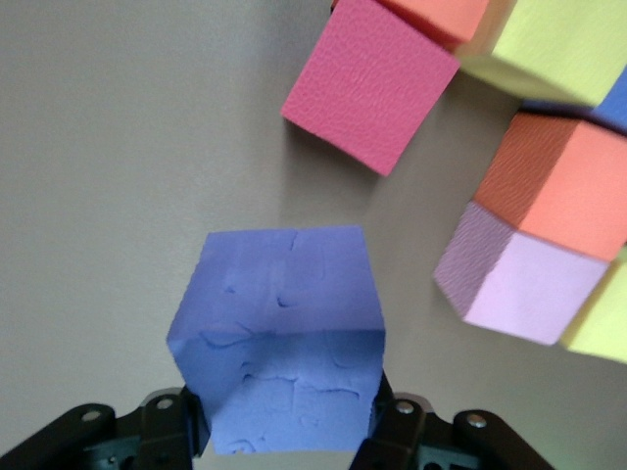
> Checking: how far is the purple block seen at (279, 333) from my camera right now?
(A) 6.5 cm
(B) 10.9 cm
B
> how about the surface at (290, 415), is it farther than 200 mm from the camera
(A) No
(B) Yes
A
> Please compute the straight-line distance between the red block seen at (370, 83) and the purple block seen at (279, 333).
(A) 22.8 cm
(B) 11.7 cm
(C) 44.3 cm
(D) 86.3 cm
B
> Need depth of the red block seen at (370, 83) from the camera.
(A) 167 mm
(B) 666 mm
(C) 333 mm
A
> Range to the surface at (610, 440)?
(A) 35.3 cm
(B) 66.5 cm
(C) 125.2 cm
A
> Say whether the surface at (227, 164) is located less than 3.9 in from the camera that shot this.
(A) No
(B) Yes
A
